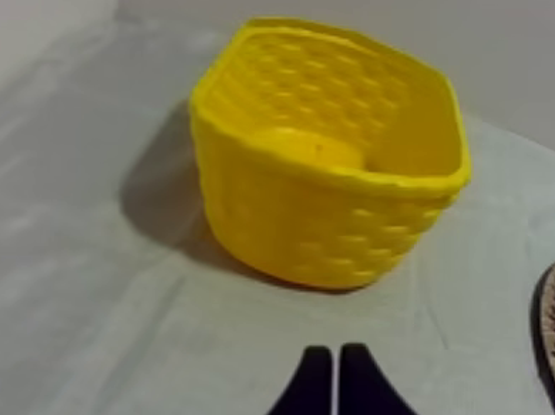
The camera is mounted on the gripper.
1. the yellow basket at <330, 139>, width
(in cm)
approx. 17.5 cm
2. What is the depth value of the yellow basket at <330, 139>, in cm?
approx. 53.8 cm
